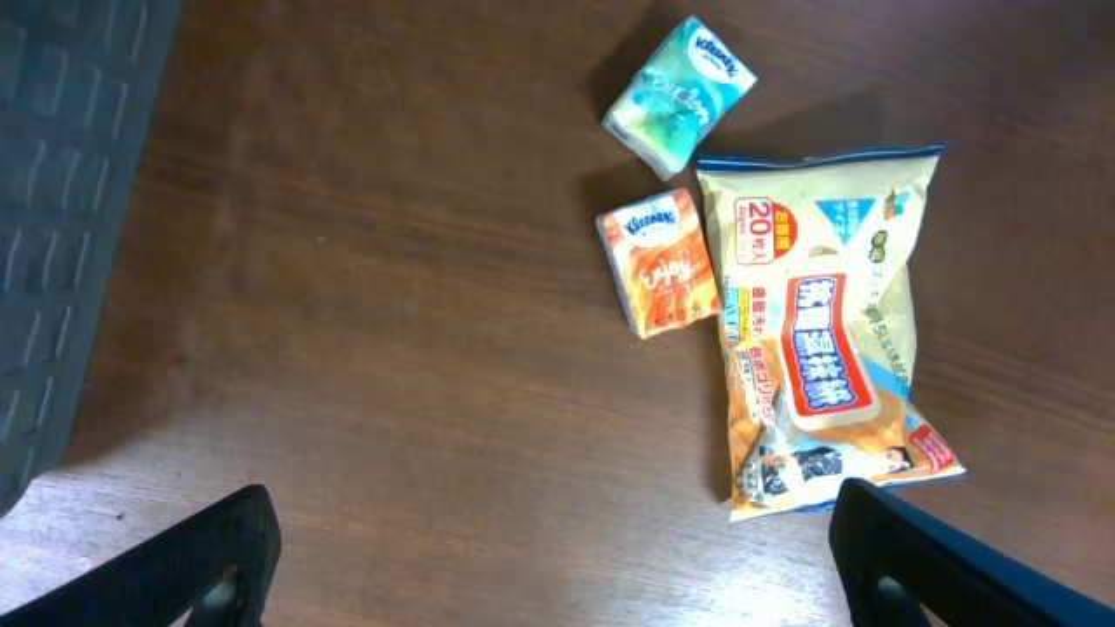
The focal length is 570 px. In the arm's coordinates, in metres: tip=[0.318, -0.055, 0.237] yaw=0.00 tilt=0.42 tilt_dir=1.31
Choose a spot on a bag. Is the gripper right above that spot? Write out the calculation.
Bag: at (814, 220)
Spot straight below the gripper: (512, 347)
Offset right in the image: about 0.168 m
Offset up in the image: about 0.076 m
Image right, in the arm's axes = (cos(yaw), sin(yaw)) = (cos(0.00), sin(0.00)) = (1.000, 0.000)
Image up, in the arm's axes = (-sin(yaw), cos(yaw)) = (0.000, 1.000)
Move = offset right * image right + offset up * image up = 0.168 * (1.000, 0.000) + 0.076 * (0.000, 1.000) = (0.168, 0.076) m
New position = tip + move = (0.318, -0.055) + (0.168, 0.076) = (0.486, 0.021) m
Distance to move = sqrt(0.168^2 + 0.076^2) = 0.184 m
Lined up (within 0.02 m)? 0.184 >= 0.02, so no
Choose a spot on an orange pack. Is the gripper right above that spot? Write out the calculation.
Orange pack: at (652, 235)
Spot straight below the gripper: (512, 347)
Offset right in the image: about 0.075 m
Offset up in the image: about 0.065 m
Image right, in the arm's axes = (cos(yaw), sin(yaw)) = (cos(0.00), sin(0.00)) = (1.000, 0.000)
Image up, in the arm's axes = (-sin(yaw), cos(yaw)) = (0.000, 1.000)
Move = offset right * image right + offset up * image up = 0.075 * (1.000, 0.000) + 0.065 * (0.000, 1.000) = (0.075, 0.065) m
New position = tip + move = (0.318, -0.055) + (0.075, 0.065) = (0.393, 0.010) m
Distance to move = sqrt(0.075^2 + 0.065^2) = 0.099 m
Lined up (within 0.02 m)? 0.099 >= 0.02, so no
